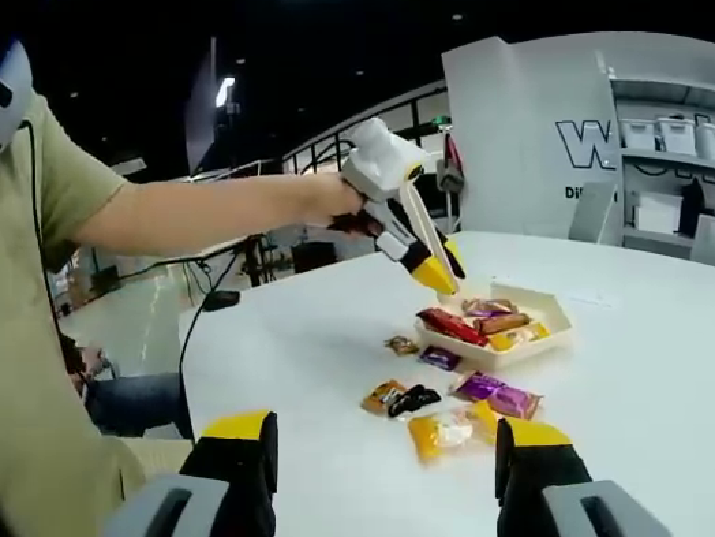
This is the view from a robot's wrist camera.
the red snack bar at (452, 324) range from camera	0.3 metres
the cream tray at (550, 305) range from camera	0.3 metres
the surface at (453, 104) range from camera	2.5 metres
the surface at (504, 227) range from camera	2.4 metres
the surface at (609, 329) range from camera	0.3 metres
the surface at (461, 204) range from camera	2.7 metres
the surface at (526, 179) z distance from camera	2.2 metres
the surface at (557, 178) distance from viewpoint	2.0 metres
